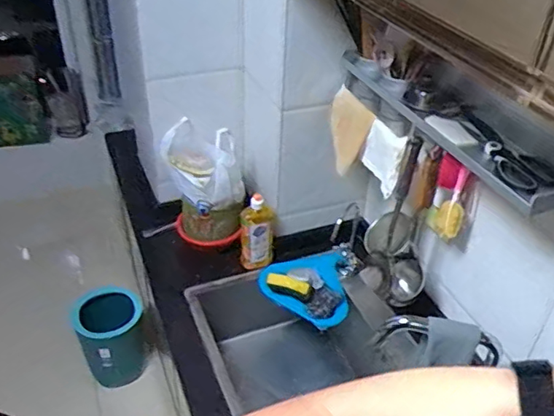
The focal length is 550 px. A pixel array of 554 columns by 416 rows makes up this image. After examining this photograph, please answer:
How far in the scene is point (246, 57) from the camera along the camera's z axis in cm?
134.6

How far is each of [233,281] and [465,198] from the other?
0.595 meters

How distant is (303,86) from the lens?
1206mm

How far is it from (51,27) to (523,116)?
230.2cm

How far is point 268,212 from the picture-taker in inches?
51.52

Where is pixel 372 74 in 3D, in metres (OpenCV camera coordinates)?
(0.190, -0.265, 1.100)

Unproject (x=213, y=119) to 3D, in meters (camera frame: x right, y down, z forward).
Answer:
(-0.168, -0.233, 1.458)

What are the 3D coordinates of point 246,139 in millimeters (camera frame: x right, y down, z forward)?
(-73, -164, 1334)

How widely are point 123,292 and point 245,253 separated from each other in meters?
0.784

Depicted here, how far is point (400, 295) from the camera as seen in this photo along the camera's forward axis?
117.7 cm

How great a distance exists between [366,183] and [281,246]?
0.282 meters

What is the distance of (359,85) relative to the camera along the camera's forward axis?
1172 mm

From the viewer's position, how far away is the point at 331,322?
1312mm

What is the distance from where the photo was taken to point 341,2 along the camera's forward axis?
110.7cm

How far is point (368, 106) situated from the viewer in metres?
1.187

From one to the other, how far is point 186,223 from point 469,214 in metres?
0.681

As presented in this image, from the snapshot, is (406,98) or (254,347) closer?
(406,98)

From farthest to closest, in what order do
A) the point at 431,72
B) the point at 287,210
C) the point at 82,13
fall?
the point at 82,13, the point at 287,210, the point at 431,72

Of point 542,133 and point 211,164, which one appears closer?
point 542,133

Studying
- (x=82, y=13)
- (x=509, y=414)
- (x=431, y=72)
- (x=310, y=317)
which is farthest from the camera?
(x=82, y=13)

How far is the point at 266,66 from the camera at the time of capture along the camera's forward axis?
1.393 m

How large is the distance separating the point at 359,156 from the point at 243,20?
43.5cm

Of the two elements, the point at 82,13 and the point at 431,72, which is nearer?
the point at 431,72
